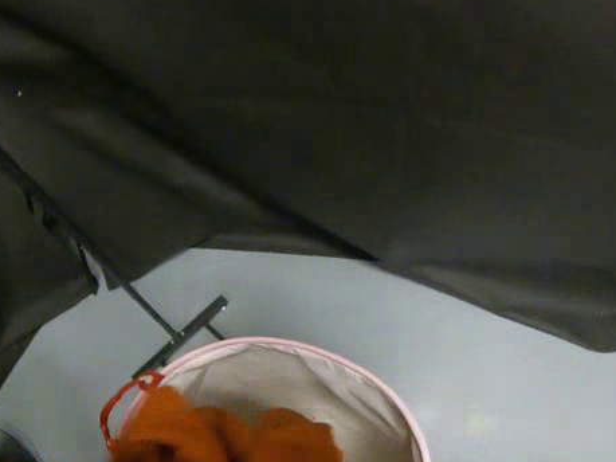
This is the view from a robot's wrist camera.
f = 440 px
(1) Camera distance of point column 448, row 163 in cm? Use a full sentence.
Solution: From where the picture was taken, point column 448, row 163 is about 63.4 centimetres away.
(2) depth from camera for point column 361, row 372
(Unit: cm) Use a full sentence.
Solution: The distance between the lens and point column 361, row 372 is 40.6 centimetres.
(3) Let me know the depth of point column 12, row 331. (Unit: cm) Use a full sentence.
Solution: In camera coordinates, point column 12, row 331 has a depth of 96.4 centimetres.
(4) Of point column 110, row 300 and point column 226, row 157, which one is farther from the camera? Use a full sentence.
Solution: In this photo, of point column 226, row 157 and point column 110, row 300, the more distant one is point column 110, row 300.
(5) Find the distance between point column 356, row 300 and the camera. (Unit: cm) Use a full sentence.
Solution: Looking through the camera, point column 356, row 300 is about 95.7 centimetres away.
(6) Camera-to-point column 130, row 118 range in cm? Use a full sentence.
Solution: Point column 130, row 118 has a depth from the camera of 72.8 centimetres.
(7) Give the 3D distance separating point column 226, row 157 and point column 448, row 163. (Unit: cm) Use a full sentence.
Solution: The 3D distance between point column 226, row 157 and point column 448, row 163 comes to 39.0 centimetres.
